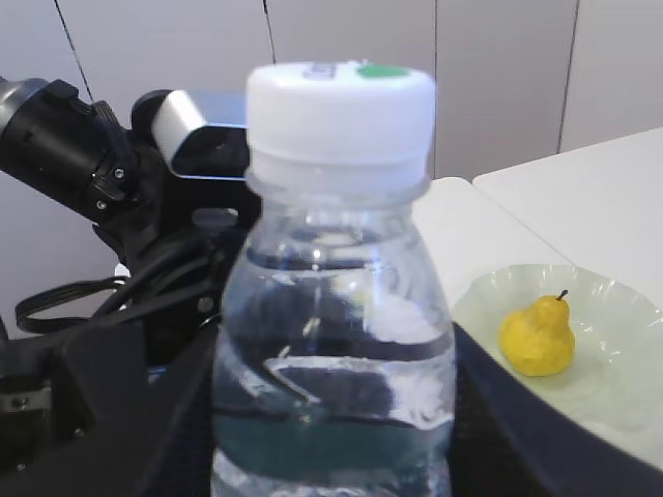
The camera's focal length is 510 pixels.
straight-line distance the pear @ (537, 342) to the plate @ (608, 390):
3.6 in
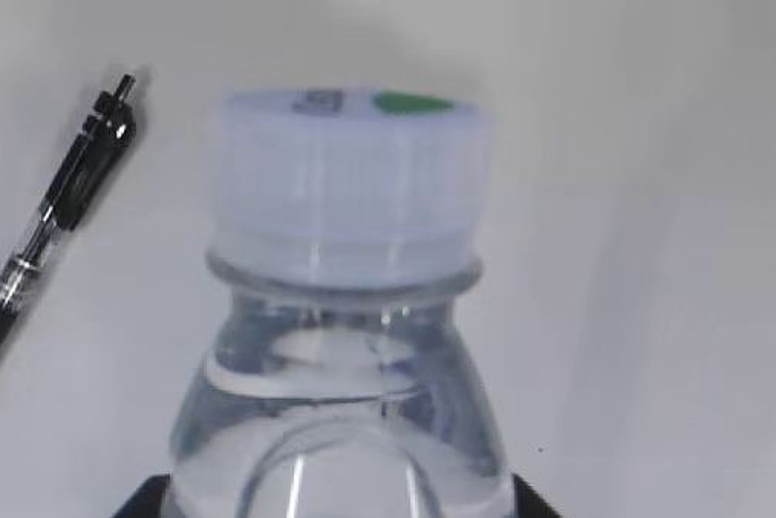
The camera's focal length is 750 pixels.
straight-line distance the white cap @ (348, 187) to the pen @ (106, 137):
3.4 in
